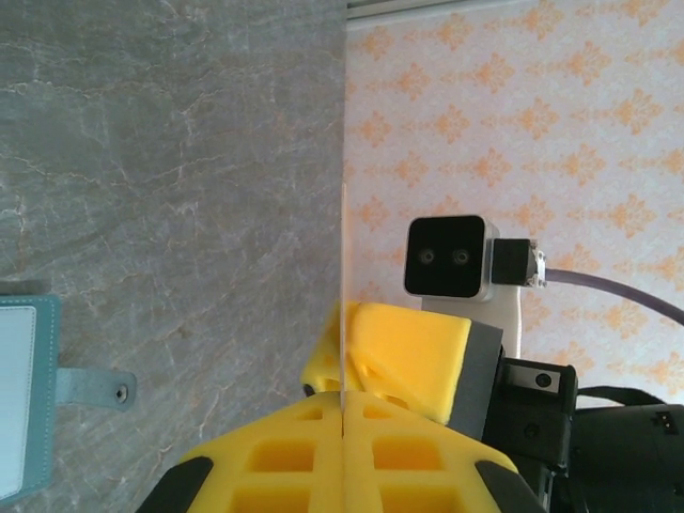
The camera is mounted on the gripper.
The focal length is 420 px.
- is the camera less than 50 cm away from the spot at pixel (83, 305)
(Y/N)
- Y.
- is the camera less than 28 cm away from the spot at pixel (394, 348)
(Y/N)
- Y.
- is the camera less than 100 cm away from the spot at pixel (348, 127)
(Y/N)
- Y.
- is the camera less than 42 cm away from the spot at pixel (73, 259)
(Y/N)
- Y.
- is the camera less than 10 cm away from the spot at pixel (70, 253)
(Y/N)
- N.
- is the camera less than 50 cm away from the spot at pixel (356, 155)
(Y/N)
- N.
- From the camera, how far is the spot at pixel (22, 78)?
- 21.8 cm.
